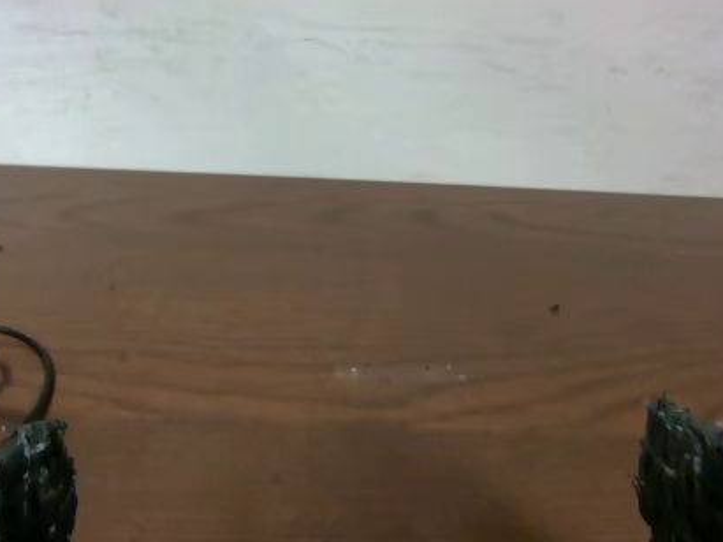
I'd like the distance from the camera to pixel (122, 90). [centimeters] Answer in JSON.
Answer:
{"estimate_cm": 54.9}
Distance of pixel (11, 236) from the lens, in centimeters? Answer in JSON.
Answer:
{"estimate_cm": 46.4}
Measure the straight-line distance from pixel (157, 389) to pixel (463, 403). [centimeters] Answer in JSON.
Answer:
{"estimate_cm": 18.0}
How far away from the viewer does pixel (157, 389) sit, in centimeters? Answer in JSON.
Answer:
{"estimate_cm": 33.0}
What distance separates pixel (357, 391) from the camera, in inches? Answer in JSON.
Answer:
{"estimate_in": 13.4}
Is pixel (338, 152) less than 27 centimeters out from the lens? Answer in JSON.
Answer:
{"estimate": false}
